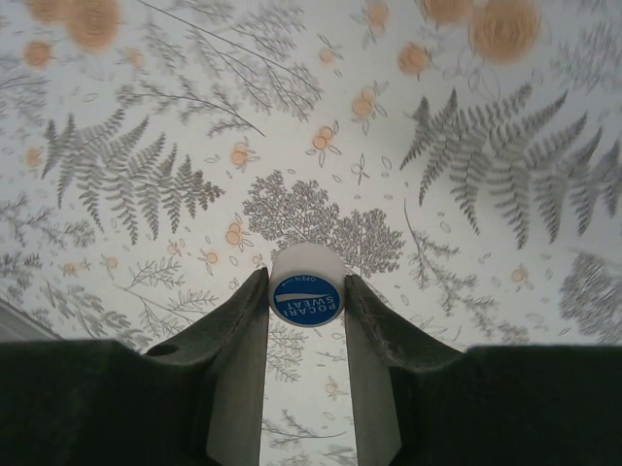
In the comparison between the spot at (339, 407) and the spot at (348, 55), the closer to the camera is the spot at (348, 55).
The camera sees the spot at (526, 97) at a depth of 24.2 centimetres.
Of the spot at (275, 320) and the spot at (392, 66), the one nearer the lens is the spot at (392, 66).
